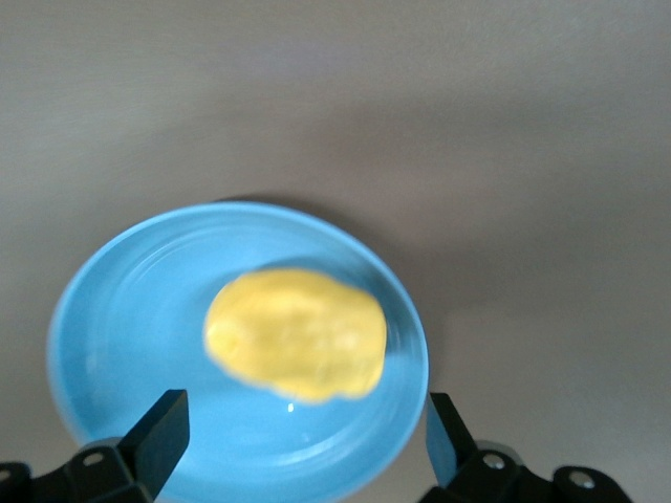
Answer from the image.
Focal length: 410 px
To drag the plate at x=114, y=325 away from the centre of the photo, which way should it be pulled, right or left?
Left
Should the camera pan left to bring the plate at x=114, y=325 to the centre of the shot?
Yes
